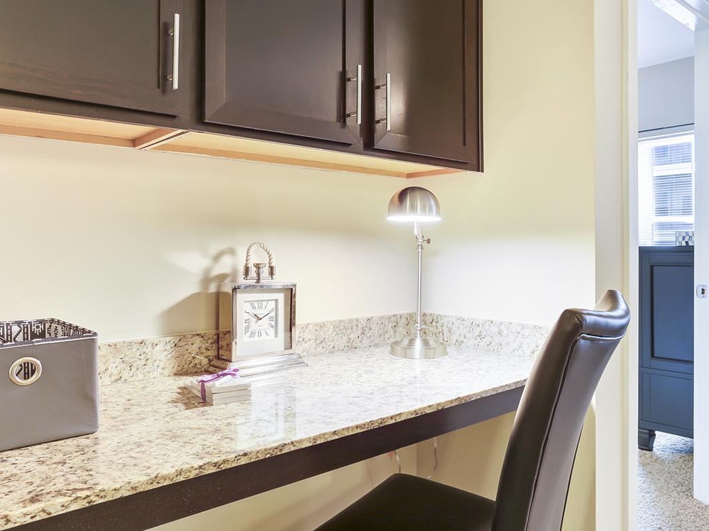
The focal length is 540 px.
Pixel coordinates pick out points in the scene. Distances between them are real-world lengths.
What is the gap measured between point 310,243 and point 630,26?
1.25 metres

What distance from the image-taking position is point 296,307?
5.66 feet

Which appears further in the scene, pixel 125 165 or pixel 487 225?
pixel 487 225

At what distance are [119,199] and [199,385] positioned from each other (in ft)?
1.75

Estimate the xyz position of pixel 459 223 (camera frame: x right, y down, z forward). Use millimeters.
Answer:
(395, -159, 2024)

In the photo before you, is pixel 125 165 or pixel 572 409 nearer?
pixel 572 409

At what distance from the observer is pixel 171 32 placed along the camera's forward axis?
3.77 ft

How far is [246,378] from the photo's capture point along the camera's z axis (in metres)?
1.41

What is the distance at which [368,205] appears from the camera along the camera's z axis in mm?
1996

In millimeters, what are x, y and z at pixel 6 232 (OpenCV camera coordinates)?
(-797, -75, 1221)

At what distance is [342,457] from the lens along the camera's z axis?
1.10 m

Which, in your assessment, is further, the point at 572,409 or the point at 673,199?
the point at 673,199

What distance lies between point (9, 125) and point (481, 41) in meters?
1.47

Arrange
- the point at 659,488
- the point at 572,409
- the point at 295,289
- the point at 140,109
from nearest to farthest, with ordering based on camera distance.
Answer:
1. the point at 572,409
2. the point at 140,109
3. the point at 295,289
4. the point at 659,488

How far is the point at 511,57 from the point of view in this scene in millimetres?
1843

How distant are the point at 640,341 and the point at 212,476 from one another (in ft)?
10.3

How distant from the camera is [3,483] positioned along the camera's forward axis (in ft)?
2.60

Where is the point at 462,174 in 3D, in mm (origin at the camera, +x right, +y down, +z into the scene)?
(403, -340, 1999)

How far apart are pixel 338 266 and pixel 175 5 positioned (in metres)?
0.99

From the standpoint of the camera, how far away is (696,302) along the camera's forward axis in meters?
2.59

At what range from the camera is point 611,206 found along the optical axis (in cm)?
169

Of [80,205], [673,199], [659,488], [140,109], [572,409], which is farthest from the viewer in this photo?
[673,199]

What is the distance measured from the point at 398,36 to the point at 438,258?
849 millimetres
